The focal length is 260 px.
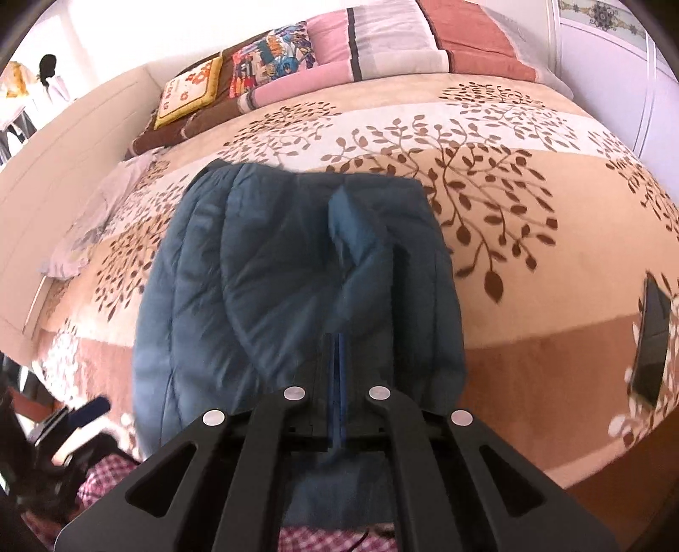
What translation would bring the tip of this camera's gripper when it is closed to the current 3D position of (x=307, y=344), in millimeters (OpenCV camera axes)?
(-16, -3, 2)

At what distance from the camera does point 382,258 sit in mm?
157

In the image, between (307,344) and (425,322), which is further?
(425,322)

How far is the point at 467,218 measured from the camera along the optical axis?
283 mm

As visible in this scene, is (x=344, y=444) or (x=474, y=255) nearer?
(x=344, y=444)

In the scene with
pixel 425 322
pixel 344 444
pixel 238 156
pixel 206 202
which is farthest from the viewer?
pixel 238 156

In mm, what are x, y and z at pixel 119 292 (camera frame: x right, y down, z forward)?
(-440, 27, 397)

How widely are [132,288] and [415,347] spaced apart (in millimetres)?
499

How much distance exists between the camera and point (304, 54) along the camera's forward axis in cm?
73.0

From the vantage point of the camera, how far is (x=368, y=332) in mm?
138

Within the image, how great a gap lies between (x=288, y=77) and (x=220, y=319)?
0.95 m

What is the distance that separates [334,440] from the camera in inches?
2.55

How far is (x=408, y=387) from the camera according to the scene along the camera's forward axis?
14.2 centimetres

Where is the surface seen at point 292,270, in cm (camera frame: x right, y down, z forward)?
(-2.8, -0.5, 16.1)

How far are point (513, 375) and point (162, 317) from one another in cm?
29.3

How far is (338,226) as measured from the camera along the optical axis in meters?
0.17

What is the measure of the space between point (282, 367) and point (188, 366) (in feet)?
0.23

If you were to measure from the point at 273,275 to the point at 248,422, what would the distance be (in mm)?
101

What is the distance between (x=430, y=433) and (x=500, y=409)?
172 millimetres

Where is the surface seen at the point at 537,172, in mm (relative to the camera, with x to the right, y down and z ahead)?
(314, -167, 298)

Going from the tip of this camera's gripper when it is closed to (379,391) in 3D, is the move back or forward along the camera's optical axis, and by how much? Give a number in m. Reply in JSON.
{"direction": "back", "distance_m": 0.051}

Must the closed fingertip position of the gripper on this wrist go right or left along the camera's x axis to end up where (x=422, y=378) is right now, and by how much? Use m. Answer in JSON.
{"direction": "right", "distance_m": 0.050}

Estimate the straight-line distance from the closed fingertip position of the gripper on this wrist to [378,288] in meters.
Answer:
0.04

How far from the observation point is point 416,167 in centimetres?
35.7

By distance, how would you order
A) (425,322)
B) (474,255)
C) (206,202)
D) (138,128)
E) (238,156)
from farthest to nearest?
(138,128) → (238,156) → (474,255) → (206,202) → (425,322)

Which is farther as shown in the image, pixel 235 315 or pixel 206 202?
pixel 206 202

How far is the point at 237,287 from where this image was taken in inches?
5.92
